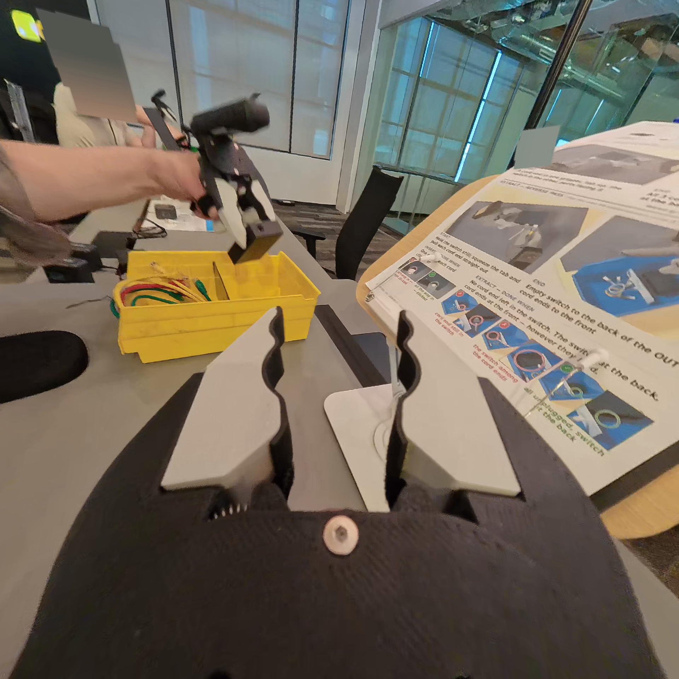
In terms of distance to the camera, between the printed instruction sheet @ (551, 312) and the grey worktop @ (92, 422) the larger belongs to the grey worktop.
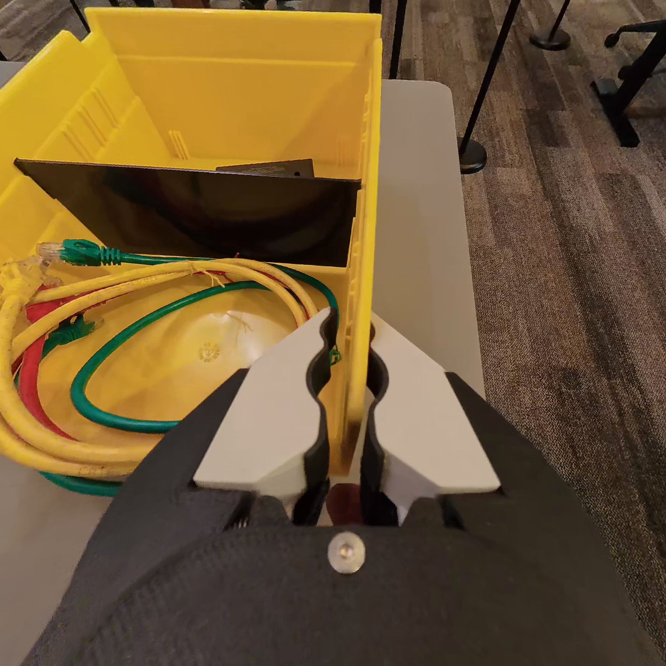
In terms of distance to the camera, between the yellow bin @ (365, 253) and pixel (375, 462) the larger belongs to the yellow bin @ (365, 253).
